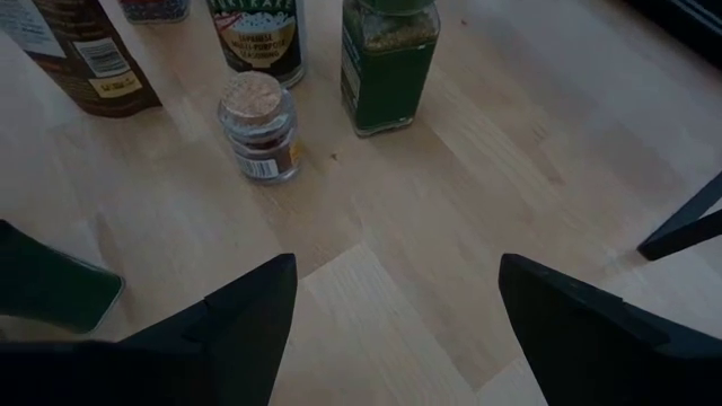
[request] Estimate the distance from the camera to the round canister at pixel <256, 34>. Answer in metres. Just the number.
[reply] 0.217
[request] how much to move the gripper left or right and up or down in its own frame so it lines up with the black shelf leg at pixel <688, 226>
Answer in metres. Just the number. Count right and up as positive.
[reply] 0.168, -0.026
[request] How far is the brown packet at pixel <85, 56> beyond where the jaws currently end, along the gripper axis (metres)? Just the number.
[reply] 0.123
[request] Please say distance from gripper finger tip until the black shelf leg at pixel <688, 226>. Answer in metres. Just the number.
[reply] 0.192
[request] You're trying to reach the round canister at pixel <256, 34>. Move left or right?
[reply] left
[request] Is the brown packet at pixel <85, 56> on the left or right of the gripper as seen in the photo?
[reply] left
